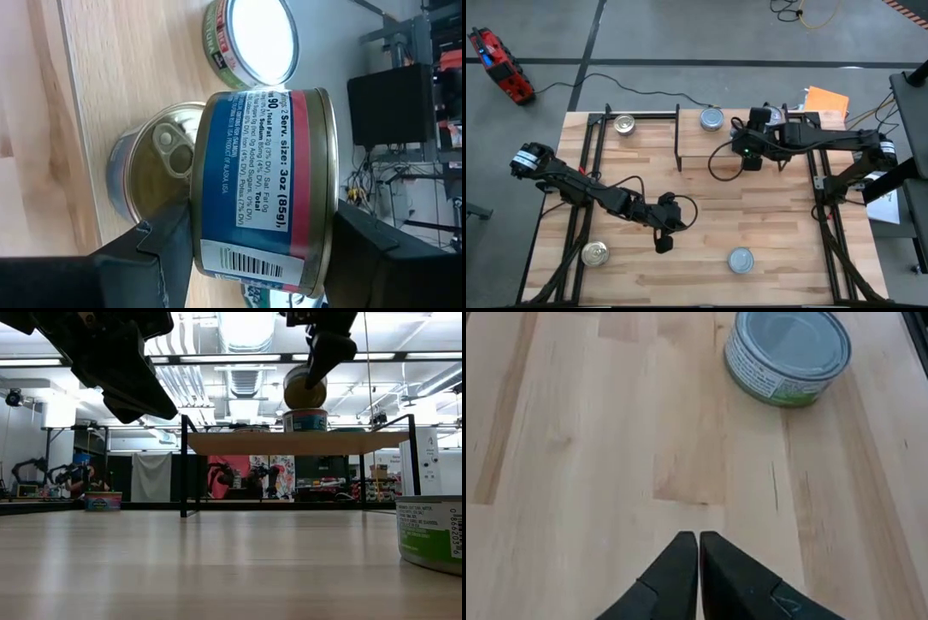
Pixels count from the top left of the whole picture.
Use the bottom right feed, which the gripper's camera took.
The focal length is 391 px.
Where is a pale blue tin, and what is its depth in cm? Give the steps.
Pixel: (786, 347)
Edge pixels: (732, 329), (841, 370)
Size in the image = √((841 - 732)² + (370 - 329)²) = 116 px
Physical size ≈ 7.9 cm
Distance from the camera = focal length · physical size / size in the image = 391 · 7.9 / 116 = 26.6 cm
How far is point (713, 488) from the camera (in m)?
0.24
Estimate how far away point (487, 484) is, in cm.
21.6
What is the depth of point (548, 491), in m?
0.22
